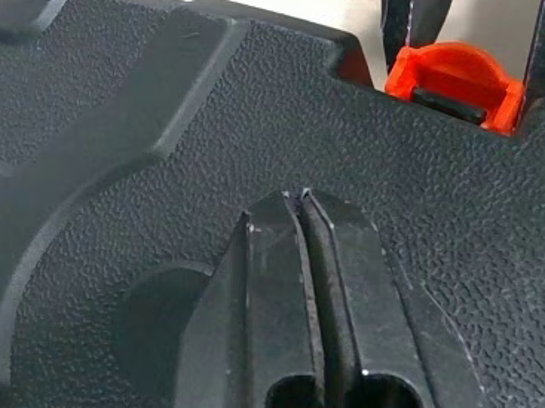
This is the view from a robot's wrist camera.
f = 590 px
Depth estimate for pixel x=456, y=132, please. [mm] about 110 millimeters
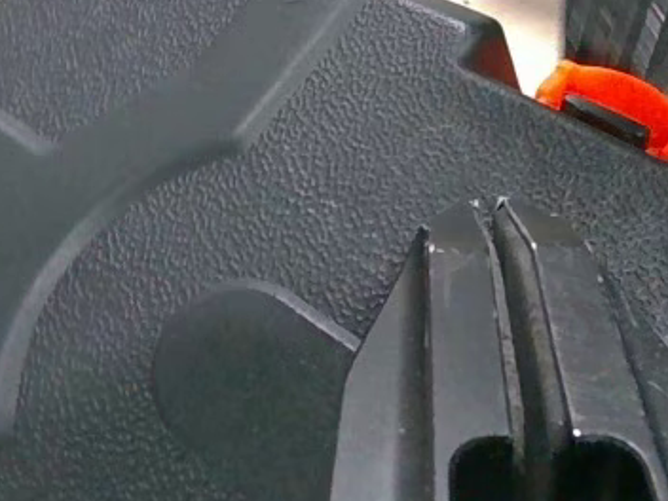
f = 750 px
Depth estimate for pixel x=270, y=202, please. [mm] about 122 millimeters
